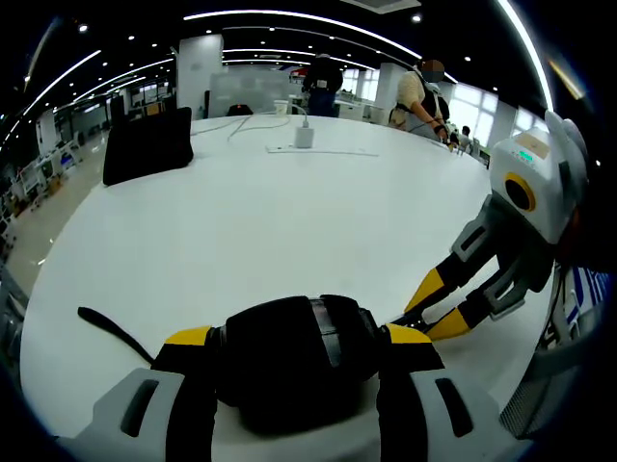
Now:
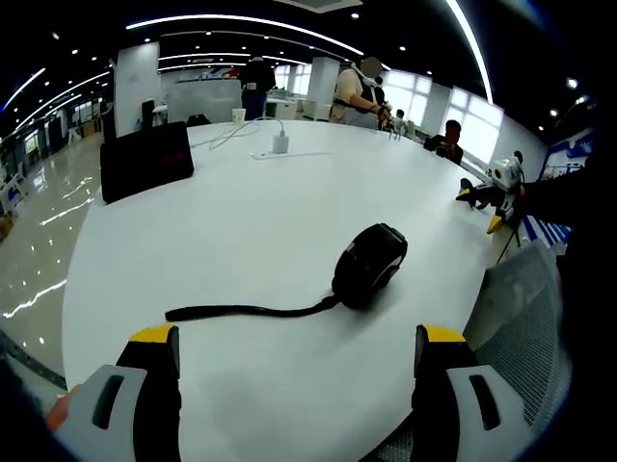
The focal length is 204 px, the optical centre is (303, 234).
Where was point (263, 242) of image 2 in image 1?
[197, 260]
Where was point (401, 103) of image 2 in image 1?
[468, 120]
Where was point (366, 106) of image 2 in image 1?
[429, 117]
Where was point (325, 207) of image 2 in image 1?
[319, 223]
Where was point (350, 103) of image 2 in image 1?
[411, 109]
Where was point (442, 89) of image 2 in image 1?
[507, 109]
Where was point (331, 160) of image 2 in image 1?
[367, 162]
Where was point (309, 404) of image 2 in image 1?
out of view
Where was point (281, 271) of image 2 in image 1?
[191, 309]
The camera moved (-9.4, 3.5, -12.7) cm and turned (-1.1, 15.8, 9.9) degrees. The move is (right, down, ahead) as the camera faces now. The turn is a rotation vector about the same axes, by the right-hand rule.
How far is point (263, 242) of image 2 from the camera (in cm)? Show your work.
Same point in image 1: (197, 260)
Lens distortion: too large to triangulate
Estimated depth ≈ 28.0 cm
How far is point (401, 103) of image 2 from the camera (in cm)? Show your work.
Same point in image 1: (468, 120)
Lens distortion: too large to triangulate
Estimated depth ≈ 427.8 cm
